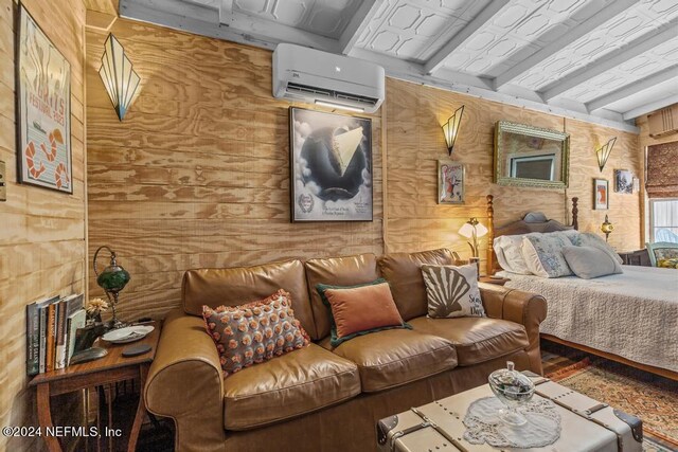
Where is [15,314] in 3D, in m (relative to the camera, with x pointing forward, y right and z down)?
(1.20, -1.17, 0.32)

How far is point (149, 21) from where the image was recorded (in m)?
2.14

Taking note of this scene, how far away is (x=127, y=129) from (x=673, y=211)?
657 cm

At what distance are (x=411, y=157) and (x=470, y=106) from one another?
981 millimetres

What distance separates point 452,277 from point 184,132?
2.10m

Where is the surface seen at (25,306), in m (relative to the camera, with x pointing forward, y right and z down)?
(1.27, -1.20, 0.31)

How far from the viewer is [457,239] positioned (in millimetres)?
3346

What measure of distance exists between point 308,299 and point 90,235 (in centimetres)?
136

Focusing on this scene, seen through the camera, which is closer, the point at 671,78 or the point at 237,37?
the point at 237,37

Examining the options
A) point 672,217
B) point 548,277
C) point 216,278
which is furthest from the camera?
point 672,217

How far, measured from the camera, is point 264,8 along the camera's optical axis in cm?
233

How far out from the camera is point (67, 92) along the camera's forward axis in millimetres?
1671

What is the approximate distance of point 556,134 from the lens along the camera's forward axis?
3932 millimetres

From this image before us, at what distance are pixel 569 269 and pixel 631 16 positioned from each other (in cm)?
211

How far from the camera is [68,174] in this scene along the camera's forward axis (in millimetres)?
1667

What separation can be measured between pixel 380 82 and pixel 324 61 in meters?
0.47

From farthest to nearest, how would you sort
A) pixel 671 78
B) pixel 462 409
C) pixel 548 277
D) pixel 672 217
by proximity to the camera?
1. pixel 672 217
2. pixel 671 78
3. pixel 548 277
4. pixel 462 409

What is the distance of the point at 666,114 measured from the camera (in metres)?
4.38

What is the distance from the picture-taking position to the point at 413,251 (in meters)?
3.07

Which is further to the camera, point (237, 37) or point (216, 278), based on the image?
point (237, 37)

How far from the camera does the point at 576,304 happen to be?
8.68 ft

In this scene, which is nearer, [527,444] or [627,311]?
[527,444]

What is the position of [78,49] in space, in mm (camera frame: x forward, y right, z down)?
(1894, -1482, -1008)
